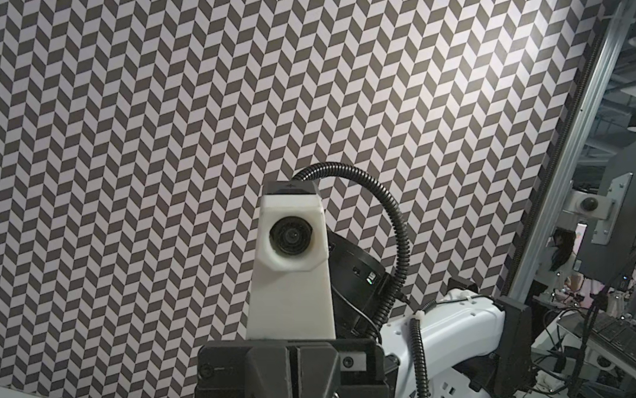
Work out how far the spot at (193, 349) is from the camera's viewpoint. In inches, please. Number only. 28.9
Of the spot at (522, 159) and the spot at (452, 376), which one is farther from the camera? spot at (522, 159)
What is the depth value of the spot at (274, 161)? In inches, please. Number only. 28.3
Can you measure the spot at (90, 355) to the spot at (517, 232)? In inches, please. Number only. 33.3
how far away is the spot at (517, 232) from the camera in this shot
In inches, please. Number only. 30.5
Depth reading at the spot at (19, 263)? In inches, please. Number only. 26.9
